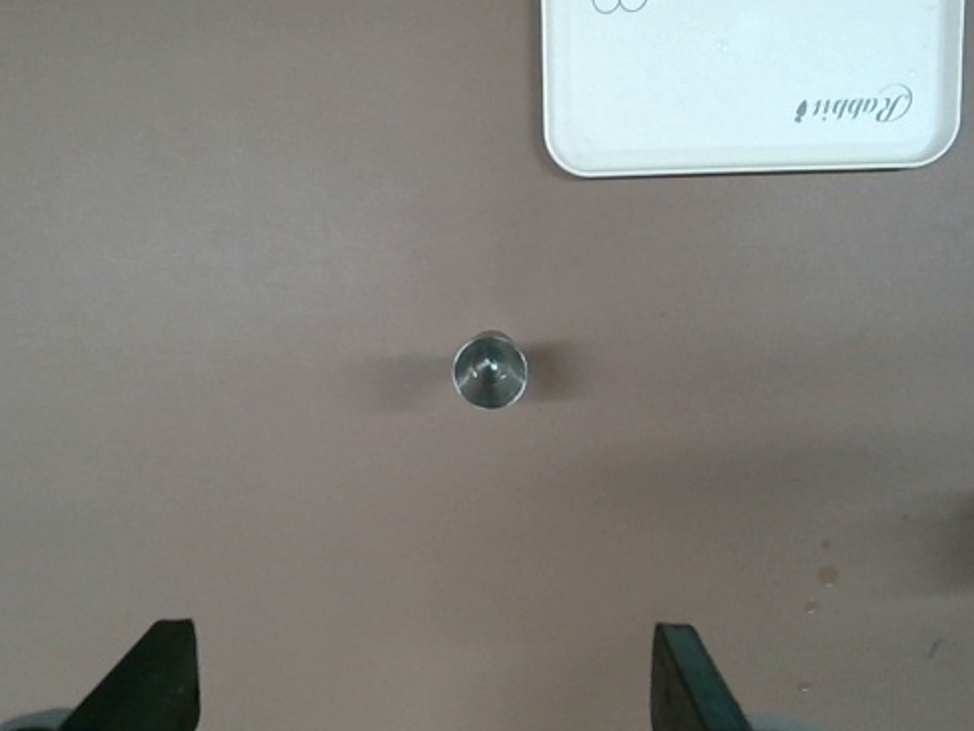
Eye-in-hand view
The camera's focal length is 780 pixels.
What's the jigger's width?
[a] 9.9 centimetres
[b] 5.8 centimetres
[b]
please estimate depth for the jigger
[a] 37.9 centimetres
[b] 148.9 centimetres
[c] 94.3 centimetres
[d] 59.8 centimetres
[d]
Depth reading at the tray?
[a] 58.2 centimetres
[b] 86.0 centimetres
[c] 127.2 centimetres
[a]
